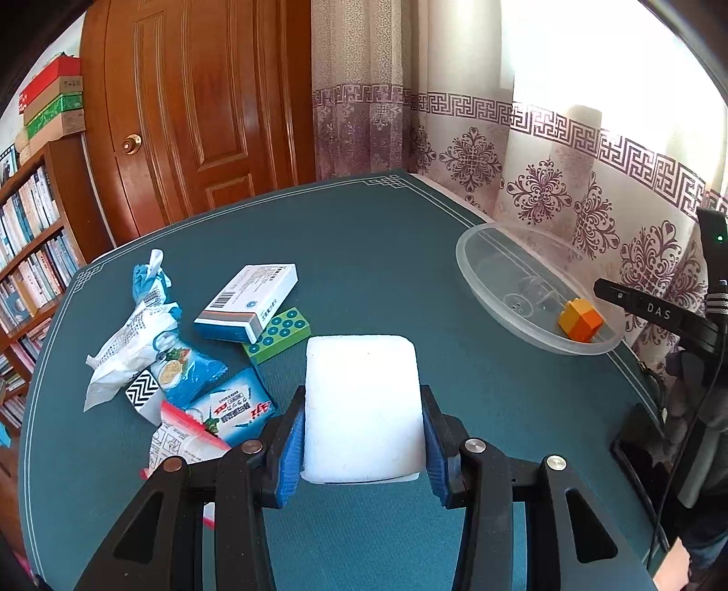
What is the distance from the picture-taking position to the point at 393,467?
0.290 feet

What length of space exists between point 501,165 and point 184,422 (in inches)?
24.80

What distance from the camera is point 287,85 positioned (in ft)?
2.225

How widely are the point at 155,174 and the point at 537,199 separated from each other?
108.3 cm

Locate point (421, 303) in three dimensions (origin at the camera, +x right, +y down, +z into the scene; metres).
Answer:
(0.056, -0.016, 0.280)

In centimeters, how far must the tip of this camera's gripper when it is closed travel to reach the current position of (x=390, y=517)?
9.5

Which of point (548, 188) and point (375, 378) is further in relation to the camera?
point (548, 188)

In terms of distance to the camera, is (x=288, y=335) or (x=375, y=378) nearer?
(x=375, y=378)

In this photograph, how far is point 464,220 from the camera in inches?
16.18

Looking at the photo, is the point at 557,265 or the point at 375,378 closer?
the point at 375,378

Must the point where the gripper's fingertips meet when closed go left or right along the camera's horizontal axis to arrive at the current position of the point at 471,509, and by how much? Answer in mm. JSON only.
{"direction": "right", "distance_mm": 26}

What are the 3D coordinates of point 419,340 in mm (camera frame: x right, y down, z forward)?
(48, 19, 248)

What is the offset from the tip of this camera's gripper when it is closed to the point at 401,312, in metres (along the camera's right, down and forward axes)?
(0.034, -0.042, 0.142)

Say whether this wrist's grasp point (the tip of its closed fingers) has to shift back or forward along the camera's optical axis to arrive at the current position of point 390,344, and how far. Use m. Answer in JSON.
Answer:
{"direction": "back", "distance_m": 0.018}

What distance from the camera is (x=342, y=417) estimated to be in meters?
0.096

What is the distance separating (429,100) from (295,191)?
1.090ft

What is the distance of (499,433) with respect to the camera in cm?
18.4

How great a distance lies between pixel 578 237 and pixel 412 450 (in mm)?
408

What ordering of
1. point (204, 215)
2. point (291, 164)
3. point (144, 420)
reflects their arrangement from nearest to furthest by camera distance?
1. point (144, 420)
2. point (204, 215)
3. point (291, 164)

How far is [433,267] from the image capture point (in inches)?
12.74

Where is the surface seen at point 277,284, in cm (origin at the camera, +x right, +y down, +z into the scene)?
(-8.4, -3.3, 25.4)

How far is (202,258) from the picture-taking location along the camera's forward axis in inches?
13.44

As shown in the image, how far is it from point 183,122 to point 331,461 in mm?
1046

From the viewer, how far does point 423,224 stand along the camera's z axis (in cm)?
39.7

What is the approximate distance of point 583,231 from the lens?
301 millimetres

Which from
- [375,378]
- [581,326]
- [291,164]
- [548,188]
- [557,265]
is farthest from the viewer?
[291,164]

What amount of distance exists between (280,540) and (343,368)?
5.28 inches
